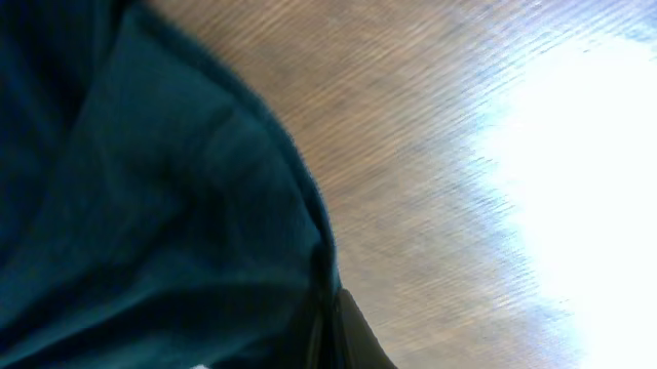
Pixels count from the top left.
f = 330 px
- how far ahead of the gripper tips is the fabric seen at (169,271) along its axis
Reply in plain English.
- 3.9 cm more.
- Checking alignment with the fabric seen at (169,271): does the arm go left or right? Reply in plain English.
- Left, I think.
